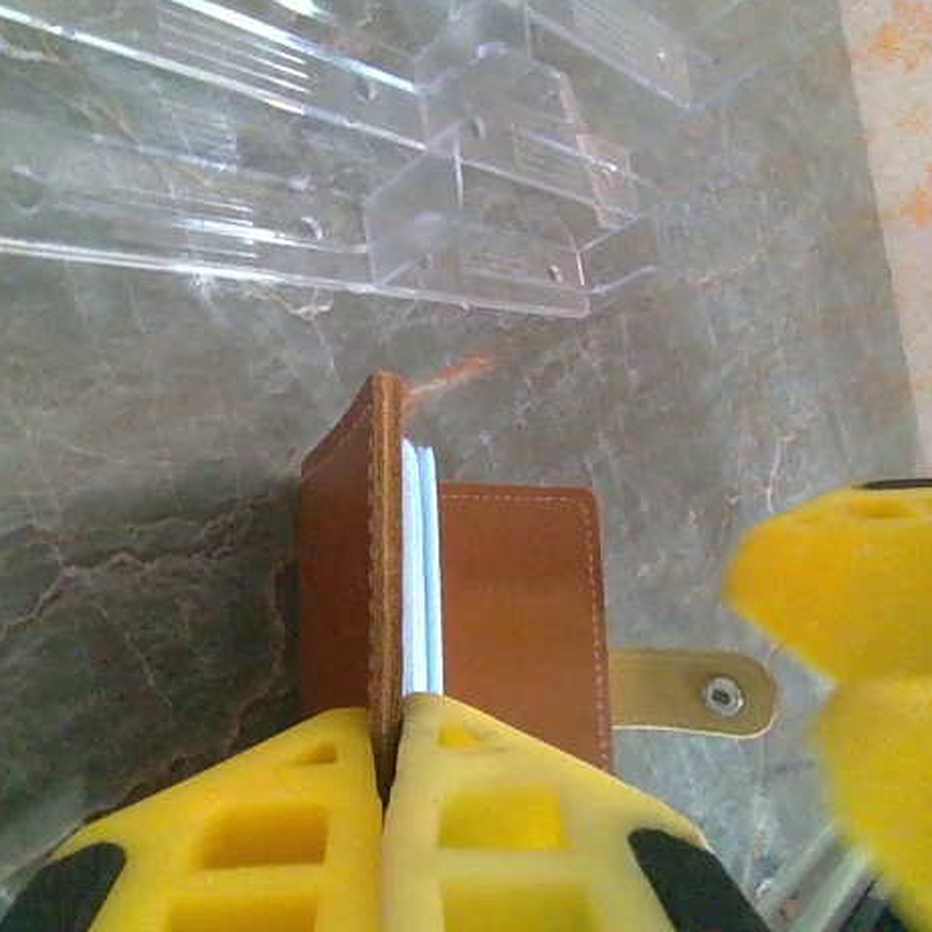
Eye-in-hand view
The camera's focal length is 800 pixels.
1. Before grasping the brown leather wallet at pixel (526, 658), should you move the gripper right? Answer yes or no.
yes
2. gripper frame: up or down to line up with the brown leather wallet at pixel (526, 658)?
down
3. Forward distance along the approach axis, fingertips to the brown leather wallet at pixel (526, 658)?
approx. 69 mm
